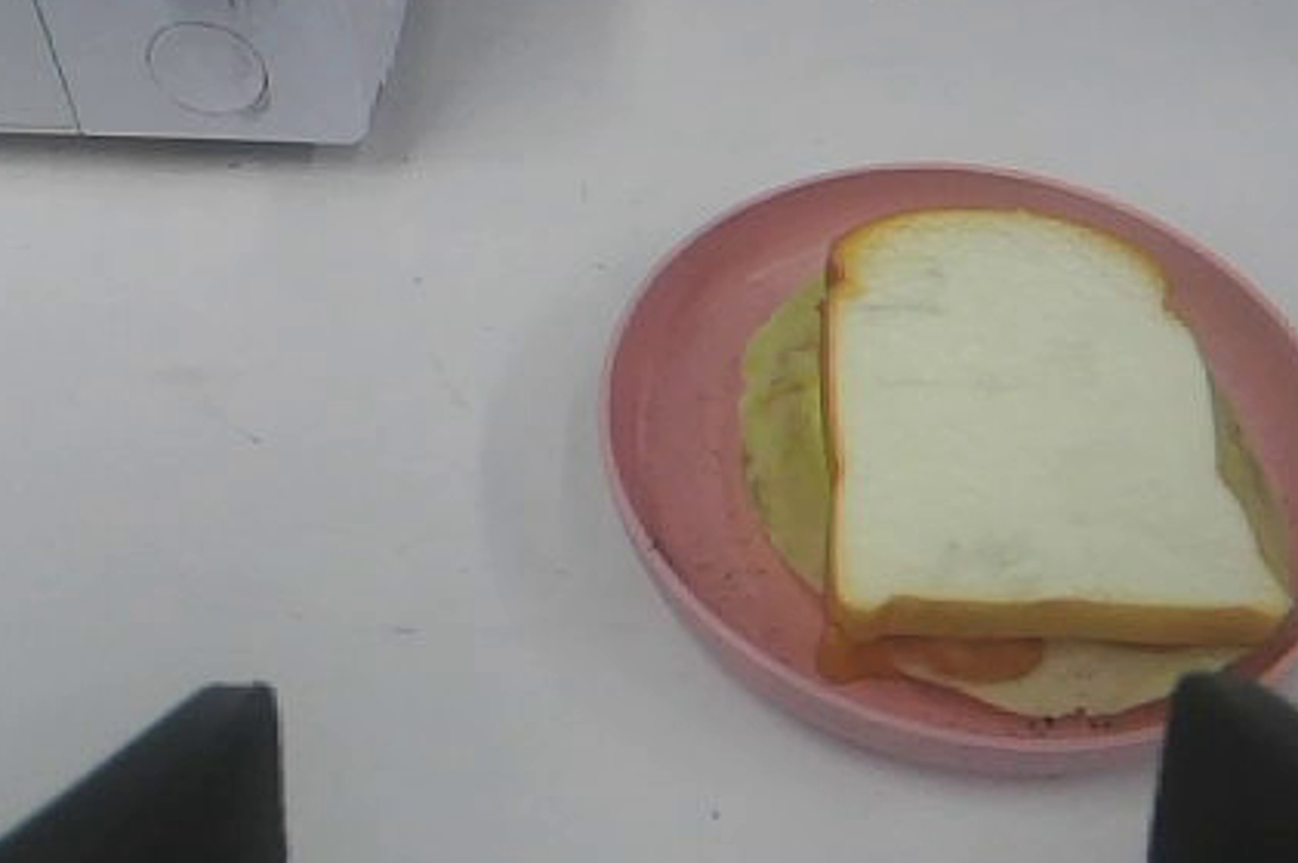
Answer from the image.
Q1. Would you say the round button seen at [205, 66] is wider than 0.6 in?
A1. yes

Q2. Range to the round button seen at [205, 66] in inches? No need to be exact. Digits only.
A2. 19

